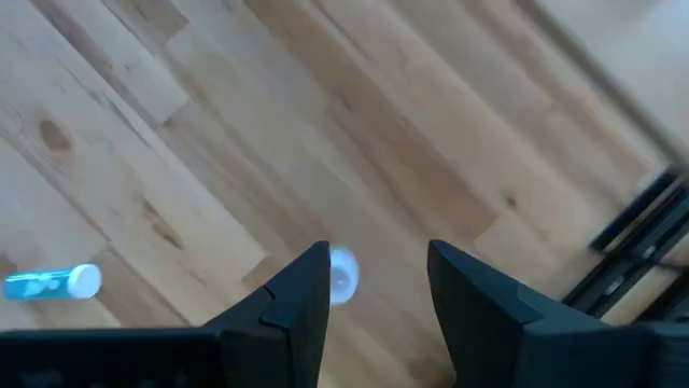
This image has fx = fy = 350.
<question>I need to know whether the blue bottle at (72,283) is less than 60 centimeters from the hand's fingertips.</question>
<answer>Yes.</answer>
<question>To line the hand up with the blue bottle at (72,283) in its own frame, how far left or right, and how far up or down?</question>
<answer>23.1 centimeters left, then 10.6 centimeters down.</answer>
